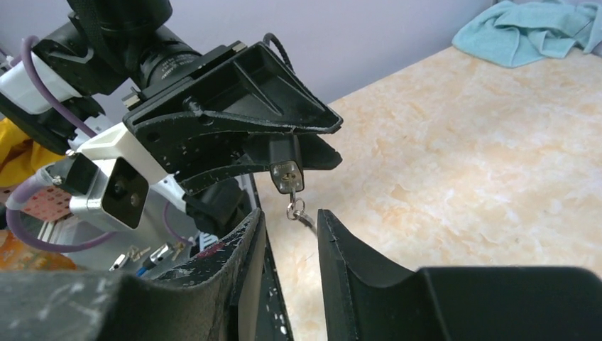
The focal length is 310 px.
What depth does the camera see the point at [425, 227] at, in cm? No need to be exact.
The camera is 47 cm from the point at [425, 227].
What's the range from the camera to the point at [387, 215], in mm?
I'd estimate 507 mm.
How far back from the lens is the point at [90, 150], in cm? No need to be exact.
Estimated at 20 cm.
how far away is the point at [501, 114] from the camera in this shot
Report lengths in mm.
The camera is 562 mm from the point at [501, 114].
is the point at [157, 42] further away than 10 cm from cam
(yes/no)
yes
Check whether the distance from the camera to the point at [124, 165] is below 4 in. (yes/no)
no
